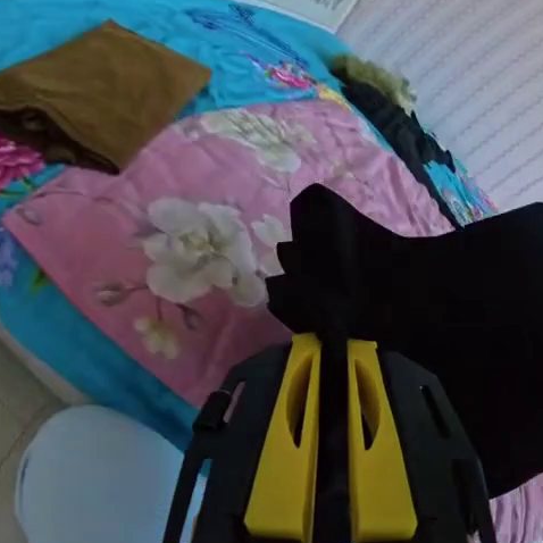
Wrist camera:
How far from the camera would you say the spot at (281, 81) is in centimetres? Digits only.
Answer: 81.3
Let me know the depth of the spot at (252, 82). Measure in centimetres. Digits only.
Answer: 71.0
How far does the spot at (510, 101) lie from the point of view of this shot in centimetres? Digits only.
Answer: 146.7
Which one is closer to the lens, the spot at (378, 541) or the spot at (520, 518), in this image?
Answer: spot at (378, 541)
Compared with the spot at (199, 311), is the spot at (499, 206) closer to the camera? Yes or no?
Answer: No.
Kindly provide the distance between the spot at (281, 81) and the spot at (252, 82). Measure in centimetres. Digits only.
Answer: 14.1
